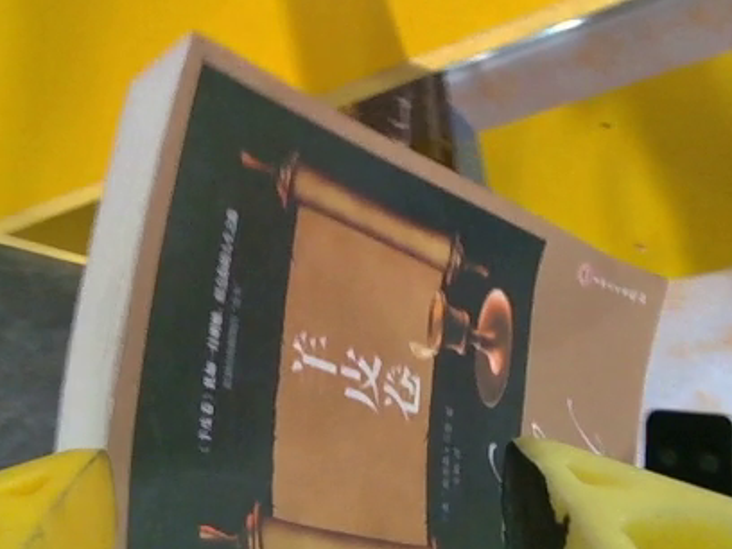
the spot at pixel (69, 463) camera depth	8cm
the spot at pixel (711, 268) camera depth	65cm
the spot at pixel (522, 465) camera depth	9cm
